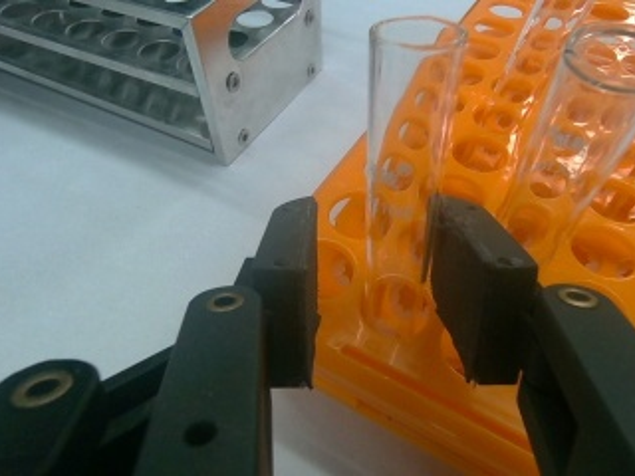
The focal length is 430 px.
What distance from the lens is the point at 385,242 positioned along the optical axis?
3.60 inches

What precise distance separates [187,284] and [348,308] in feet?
0.29

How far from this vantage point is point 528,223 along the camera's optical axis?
125 millimetres

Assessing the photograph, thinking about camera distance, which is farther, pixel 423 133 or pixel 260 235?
pixel 260 235

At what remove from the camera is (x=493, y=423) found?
0.09 m

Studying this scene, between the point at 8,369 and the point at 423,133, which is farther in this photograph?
the point at 8,369

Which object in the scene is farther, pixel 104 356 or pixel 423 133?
pixel 104 356

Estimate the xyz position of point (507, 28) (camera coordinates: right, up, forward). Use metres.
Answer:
(0.091, 0.100, 0.200)

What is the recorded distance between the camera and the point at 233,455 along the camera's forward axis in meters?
0.05

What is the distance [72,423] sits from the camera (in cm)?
5.3

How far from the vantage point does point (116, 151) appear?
8.98 inches

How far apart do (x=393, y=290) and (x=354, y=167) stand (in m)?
0.06

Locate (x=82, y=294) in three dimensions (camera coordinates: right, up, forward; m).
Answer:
(-0.092, -0.022, 0.175)

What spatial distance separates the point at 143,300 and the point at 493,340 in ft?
0.46

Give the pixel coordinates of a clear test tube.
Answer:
(405, 187)

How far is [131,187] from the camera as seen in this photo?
0.21 meters

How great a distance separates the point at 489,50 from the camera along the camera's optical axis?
18.8 centimetres

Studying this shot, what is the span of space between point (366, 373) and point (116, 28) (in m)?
0.19
